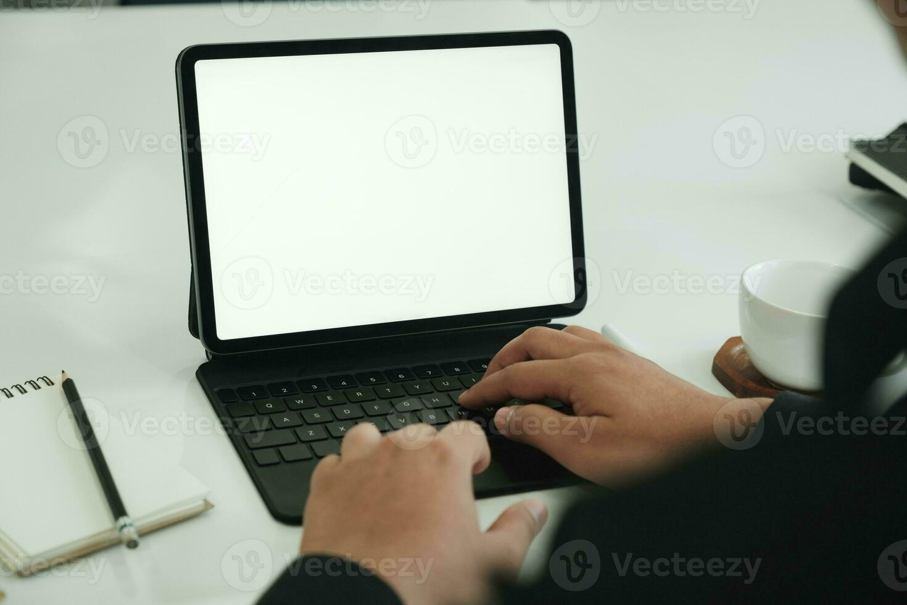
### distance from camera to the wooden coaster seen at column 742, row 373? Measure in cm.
Looks like 82.9 cm.

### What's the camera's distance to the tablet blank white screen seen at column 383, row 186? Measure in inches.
Looks like 32.7 in.

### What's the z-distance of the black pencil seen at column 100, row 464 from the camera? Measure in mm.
690 mm from the camera.

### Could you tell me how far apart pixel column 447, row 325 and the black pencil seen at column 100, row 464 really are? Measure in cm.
They're about 24.8 cm apart.

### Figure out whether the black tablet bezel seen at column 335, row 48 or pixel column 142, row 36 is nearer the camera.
the black tablet bezel seen at column 335, row 48

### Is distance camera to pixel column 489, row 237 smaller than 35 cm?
No

